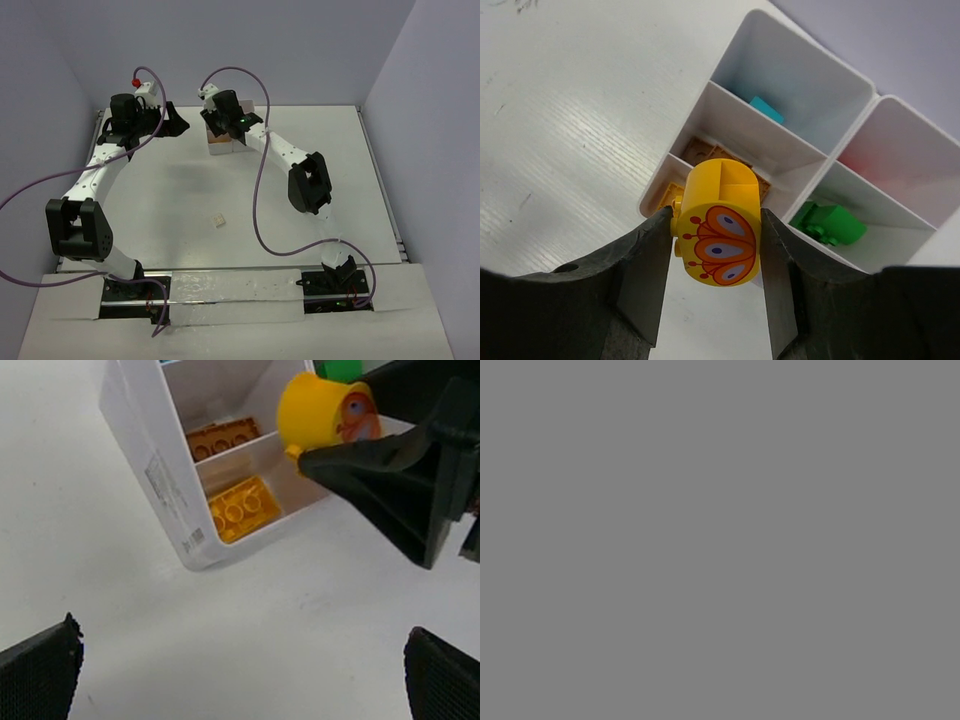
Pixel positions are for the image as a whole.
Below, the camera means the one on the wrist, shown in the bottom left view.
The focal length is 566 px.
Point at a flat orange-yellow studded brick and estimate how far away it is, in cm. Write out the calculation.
Position in the image: (242, 507)
Opposite edges: (232, 487), (254, 530)
Size in the image = √((254 − 232)² + (530 − 487)²) = 48 px
True size ≈ 3.4 cm
Distance = focal length × true size ÷ size in the image = 566 × 3.4 ÷ 48 = 40.1 cm
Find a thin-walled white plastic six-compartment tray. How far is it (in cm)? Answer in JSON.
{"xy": [150, 420], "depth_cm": 32.6}
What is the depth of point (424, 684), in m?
0.13
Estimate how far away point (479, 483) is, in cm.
19.7
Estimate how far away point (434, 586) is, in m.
0.48
